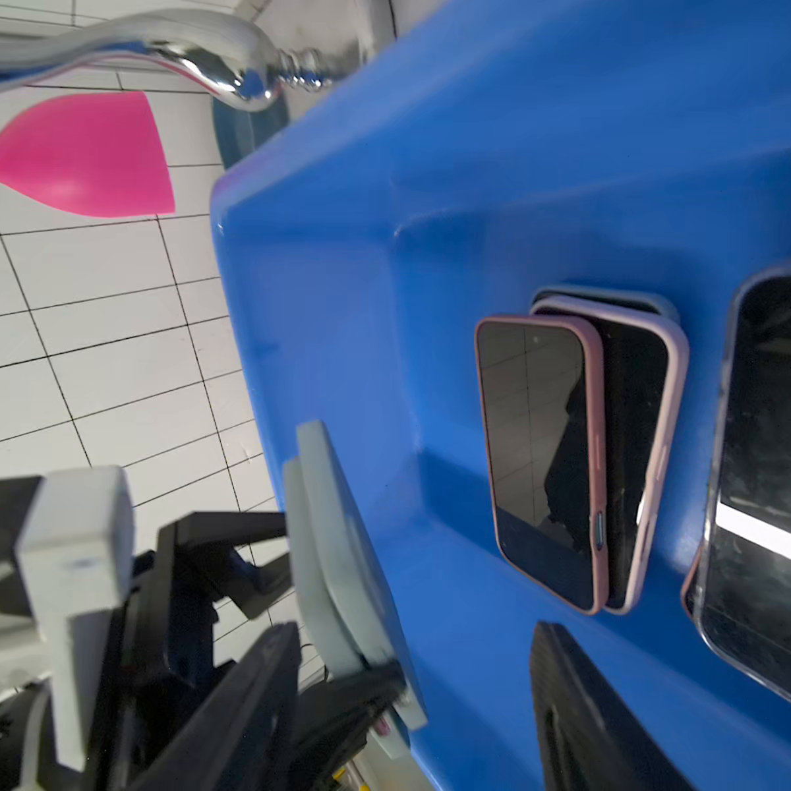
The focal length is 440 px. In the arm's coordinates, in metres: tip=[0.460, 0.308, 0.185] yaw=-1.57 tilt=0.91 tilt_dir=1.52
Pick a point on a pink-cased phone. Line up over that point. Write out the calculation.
Pink-cased phone: pixel (592, 347)
Going straight down, the gripper lands at: (690, 449)
Gap right in the picture ≈ -0.046 m
Gap up in the picture ≈ 0.025 m
Picture right, in the arm's axes = (cos(yaw), sin(yaw)) = (cos(-1.57), sin(-1.57)) = (0.001, -1.000)
Picture up, in the arm's axes = (-sin(yaw), cos(yaw)) = (1.000, 0.001)
Move = gap right × picture right + gap up × picture up = -0.046 × (0.001, -1.000) + 0.025 × (1.000, 0.001) = (0.025, 0.046) m
New position = tip + move = (0.460, 0.308) + (0.025, 0.046) = (0.485, 0.354) m
Distance to move = √(0.025² + 0.046²) = 0.052 m
Lined up already (within 0.02 m)? 0.052 ≥ 0.02, so no
